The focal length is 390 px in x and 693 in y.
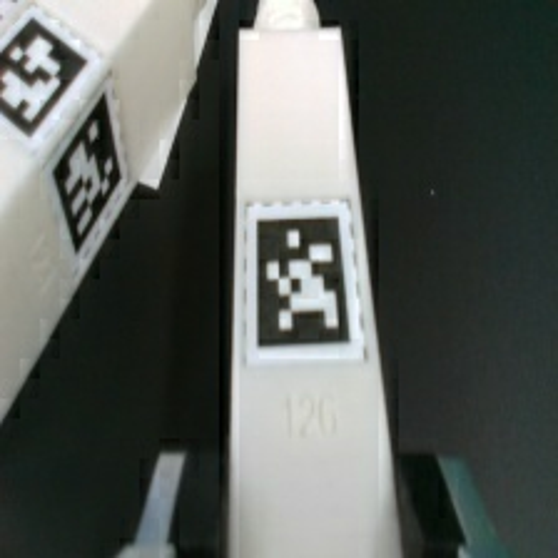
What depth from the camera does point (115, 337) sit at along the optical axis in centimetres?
11.2

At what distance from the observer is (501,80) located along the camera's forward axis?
0.17 m

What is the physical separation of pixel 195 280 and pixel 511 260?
0.358 feet

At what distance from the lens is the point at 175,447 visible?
104mm

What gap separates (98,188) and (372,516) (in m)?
0.09

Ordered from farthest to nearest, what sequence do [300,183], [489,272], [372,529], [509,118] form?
[509,118] > [489,272] > [300,183] > [372,529]

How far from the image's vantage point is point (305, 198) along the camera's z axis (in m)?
0.08

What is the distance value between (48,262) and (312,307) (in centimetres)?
7.2

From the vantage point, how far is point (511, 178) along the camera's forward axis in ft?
0.51

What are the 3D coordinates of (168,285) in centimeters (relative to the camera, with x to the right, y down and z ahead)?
(-3.5, 0.2, 12.0)

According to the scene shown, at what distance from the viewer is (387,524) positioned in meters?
0.06

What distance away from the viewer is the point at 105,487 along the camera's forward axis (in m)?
0.10

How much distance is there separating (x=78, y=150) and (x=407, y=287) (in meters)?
0.10

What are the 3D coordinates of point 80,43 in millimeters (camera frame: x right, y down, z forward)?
(-55, -35, 107)

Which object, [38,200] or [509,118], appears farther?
[509,118]

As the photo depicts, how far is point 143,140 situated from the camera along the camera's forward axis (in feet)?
0.42

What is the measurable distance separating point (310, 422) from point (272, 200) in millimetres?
30

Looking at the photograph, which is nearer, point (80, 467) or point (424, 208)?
point (80, 467)

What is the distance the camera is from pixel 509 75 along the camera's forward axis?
0.18 meters

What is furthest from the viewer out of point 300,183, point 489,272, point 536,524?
point 489,272

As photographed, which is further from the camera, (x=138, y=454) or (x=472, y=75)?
(x=472, y=75)

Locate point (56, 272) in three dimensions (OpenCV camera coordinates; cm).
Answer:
(-6.1, 0.0, 10.5)

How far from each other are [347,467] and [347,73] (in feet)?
0.40
